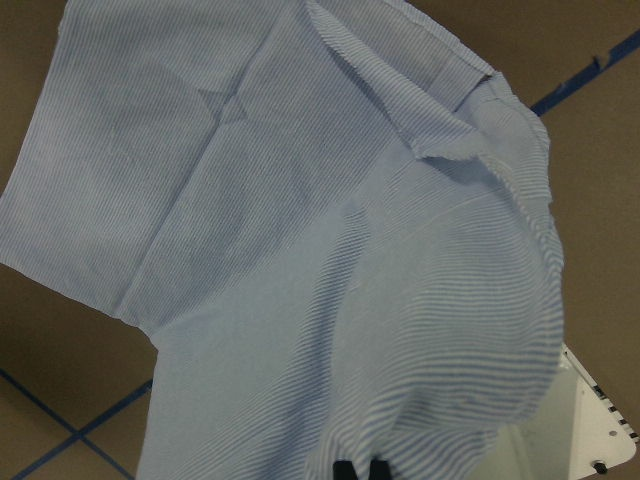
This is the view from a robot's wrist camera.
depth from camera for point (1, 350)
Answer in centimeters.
52.4
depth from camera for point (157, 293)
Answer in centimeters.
42.0
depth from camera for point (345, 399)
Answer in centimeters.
15.8
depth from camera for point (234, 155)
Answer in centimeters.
35.8
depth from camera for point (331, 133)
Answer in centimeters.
33.8
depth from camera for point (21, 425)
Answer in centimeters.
57.6
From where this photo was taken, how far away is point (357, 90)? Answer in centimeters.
32.5
